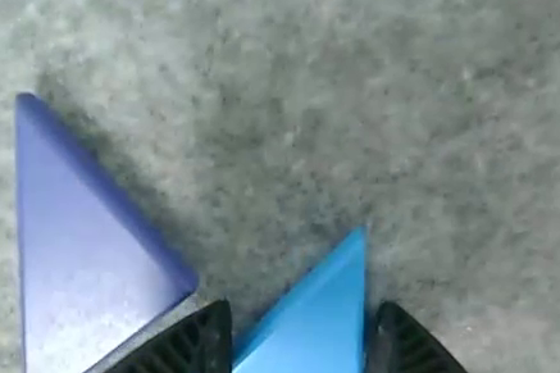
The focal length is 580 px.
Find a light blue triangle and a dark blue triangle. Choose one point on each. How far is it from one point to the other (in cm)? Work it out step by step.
Light blue triangle: at (303, 351), depth ≈ 11.7 cm
Dark blue triangle: at (100, 273), depth ≈ 11.3 cm
Gap in the image plane ≈ 4.3 cm
Depth gap = 11.7 - 11.3 = 0.4 cm
Straight-line distance = sqrt(gap in the image plane^2 + depth gap^2) = sqrt(4.3^2 + 0.4^2) = 4.3 cm
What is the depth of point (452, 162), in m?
0.11
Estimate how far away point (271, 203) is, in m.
0.12
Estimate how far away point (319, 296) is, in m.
0.11
